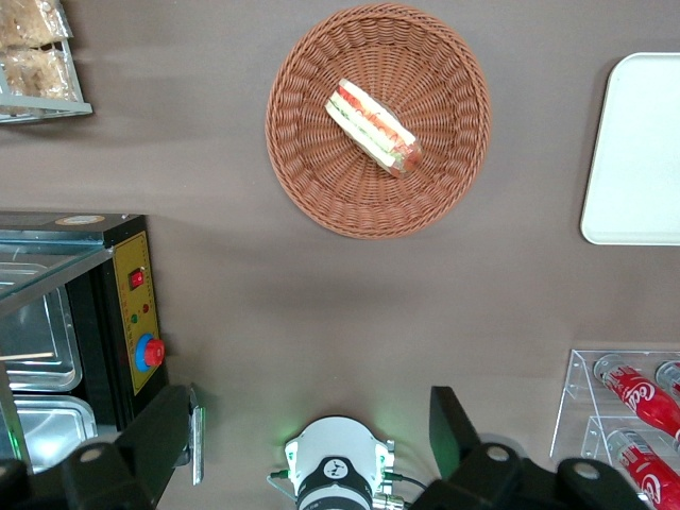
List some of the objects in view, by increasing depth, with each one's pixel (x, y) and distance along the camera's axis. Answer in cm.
- wrapped sandwich: [369, 123]; 49.9 cm
- bagged bread: [33, 72]; 53.2 cm
- brown wicker basket: [405, 57]; 54.7 cm
- red soda bottle: [653, 476]; 56.6 cm
- silver metal tray: [43, 325]; 57.0 cm
- black toaster oven: [82, 352]; 57.1 cm
- red soda bottle: [652, 405]; 58.1 cm
- white tray: [633, 191]; 60.8 cm
- silver metal tray: [53, 426]; 62.3 cm
- clear acrylic bin: [590, 411]; 72.6 cm

